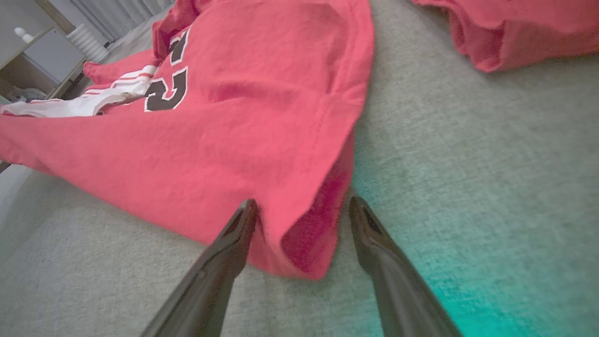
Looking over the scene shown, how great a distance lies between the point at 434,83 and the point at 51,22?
3.70m

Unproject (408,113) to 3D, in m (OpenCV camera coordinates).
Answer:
(0.053, -0.036, 0.112)

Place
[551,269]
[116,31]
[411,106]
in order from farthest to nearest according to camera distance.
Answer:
[116,31] > [411,106] > [551,269]

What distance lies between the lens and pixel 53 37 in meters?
1.91

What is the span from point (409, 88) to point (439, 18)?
57 millimetres

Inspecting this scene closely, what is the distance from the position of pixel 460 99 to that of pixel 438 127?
1.8 cm

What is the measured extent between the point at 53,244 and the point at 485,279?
257 mm

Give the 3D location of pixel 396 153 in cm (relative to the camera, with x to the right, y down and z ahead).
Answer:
(4.4, -1.5, 10.3)

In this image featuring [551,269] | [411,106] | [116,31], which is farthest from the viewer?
[116,31]

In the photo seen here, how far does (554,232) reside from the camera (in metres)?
0.07

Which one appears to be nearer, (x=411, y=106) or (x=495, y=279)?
(x=495, y=279)

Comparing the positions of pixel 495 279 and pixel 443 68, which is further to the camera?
pixel 443 68

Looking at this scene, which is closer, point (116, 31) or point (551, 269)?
point (551, 269)

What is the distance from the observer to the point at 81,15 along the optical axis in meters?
2.62

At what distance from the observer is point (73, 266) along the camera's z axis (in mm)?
142

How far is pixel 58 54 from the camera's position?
1.92 metres

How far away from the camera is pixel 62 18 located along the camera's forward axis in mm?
2164

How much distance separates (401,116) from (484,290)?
7.9 centimetres

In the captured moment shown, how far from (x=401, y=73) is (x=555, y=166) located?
0.08 meters

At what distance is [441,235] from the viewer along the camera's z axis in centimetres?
8.3

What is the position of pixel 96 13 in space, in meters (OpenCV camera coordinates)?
(-2.485, -2.130, 2.657)

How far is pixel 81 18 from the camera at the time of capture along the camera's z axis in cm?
260.0

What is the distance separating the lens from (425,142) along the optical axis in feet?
0.33
